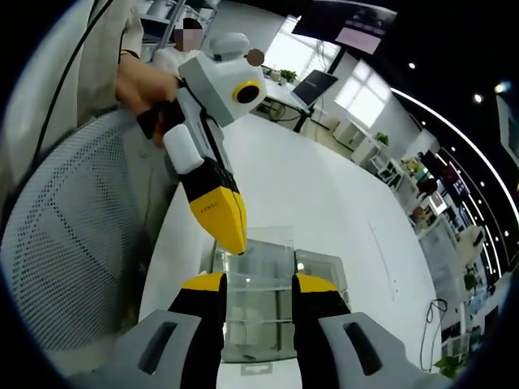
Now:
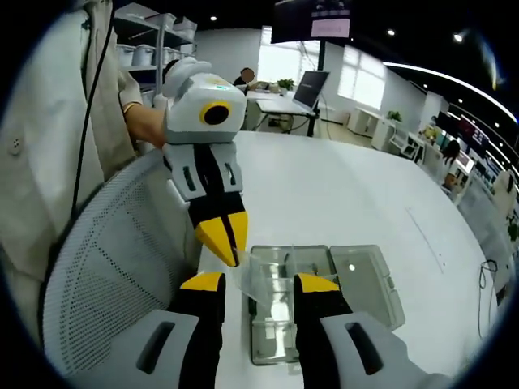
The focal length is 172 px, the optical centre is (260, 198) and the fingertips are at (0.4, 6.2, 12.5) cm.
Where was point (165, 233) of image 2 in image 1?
[128, 199]
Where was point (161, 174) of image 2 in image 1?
[137, 133]
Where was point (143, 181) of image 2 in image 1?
[118, 136]
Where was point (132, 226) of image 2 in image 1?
[94, 185]
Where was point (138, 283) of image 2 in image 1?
[90, 253]
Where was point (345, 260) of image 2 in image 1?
[307, 265]
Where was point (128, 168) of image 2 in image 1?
[106, 116]
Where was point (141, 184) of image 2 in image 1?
[115, 138]
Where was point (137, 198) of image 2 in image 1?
[107, 153]
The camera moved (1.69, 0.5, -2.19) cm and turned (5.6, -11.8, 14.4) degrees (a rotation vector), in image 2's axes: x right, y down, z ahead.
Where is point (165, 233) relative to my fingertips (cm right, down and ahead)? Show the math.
Match in image 1: (128, 199)
Lens distortion: too large to triangulate
Depth by eye ~ 25.4 cm
Right of the camera ~ -16.1 cm
Down from the camera ~ 6.0 cm
Offset = (right, down, depth) - fingertips = (-16.1, 6.0, 25.4) - (0.4, 6.2, 12.5) = (-16.5, -0.2, 12.9) cm
Would the fingertips close on that exact spot? no
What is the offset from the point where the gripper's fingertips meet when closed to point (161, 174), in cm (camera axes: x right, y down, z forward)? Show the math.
Match in image 1: (137, 133)
Lens distortion: too large to triangulate
Depth by eye ~ 24.7 cm
Right of the camera ~ -16.2 cm
Down from the camera ~ -3.9 cm
Offset = (right, down, depth) - fingertips = (-16.2, -3.9, 24.7) - (0.4, 6.2, 12.5) = (-16.6, -10.1, 12.2) cm
Would the fingertips close on that exact spot? no
